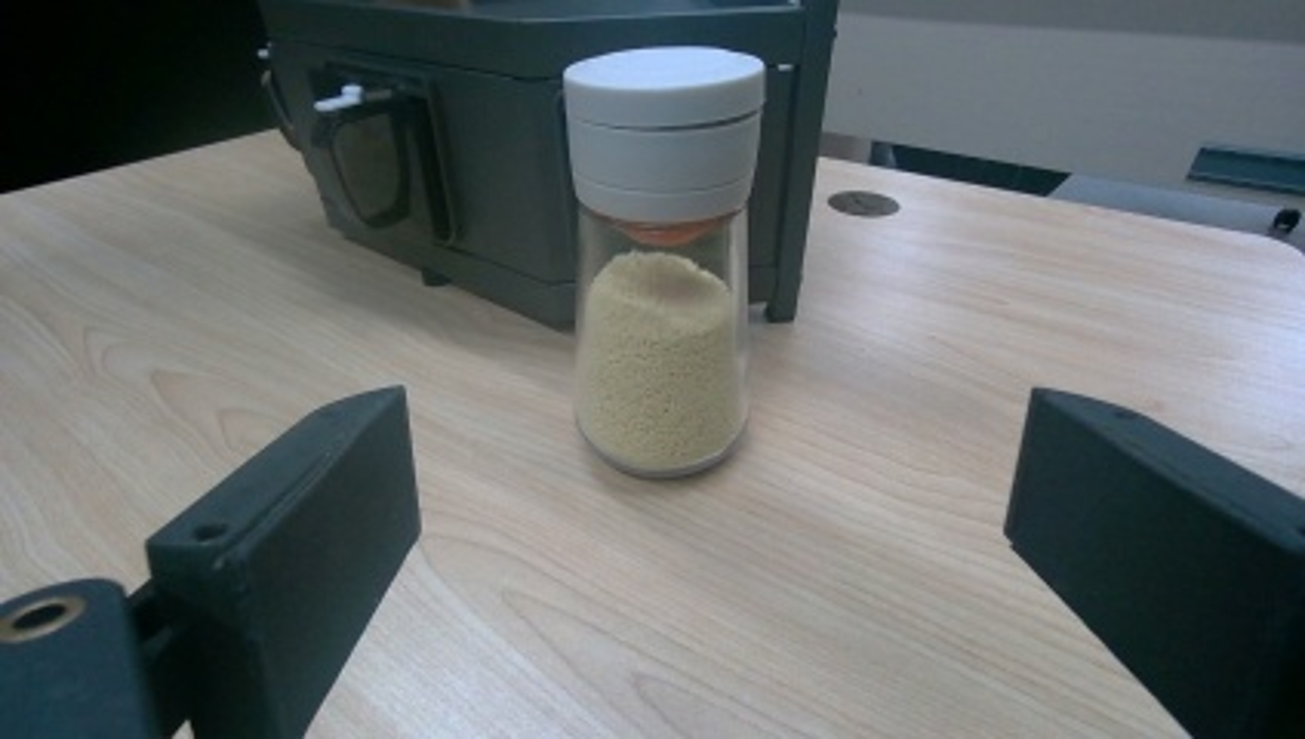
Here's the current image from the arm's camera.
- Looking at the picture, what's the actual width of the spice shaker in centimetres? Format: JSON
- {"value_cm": 5.7}
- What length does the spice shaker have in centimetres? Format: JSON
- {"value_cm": 15.0}
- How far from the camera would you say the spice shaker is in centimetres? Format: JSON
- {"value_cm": 18.2}
